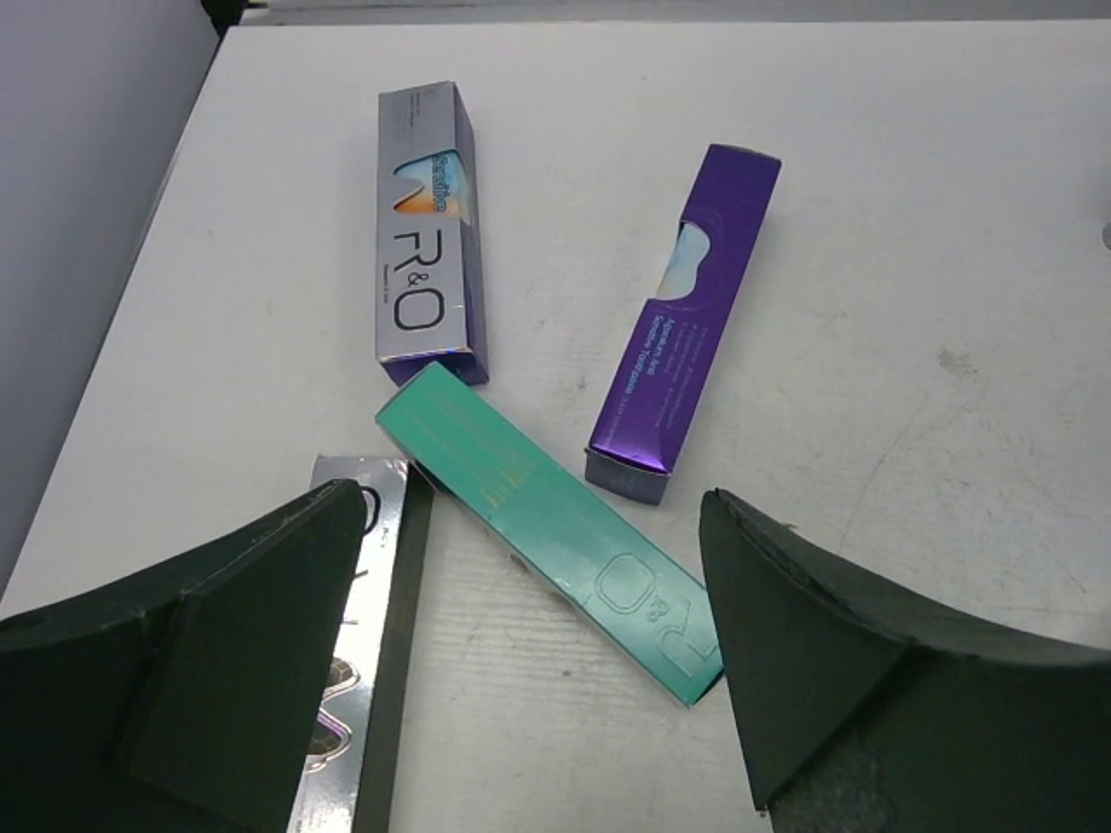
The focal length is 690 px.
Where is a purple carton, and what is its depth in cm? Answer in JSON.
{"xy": [653, 394], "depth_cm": 30.7}
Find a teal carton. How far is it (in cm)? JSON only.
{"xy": [561, 528], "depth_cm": 28.7}
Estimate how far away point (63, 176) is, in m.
0.428
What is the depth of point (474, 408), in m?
0.313
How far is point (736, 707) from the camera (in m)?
0.120
